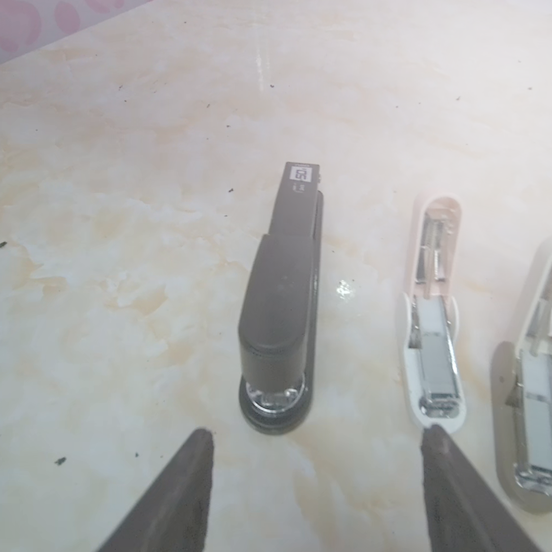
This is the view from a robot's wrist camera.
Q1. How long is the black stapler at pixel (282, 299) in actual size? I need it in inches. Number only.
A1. 5.7

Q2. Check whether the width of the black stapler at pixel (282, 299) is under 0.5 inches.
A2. Nope

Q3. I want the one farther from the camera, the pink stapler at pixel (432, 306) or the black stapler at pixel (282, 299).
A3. pink stapler

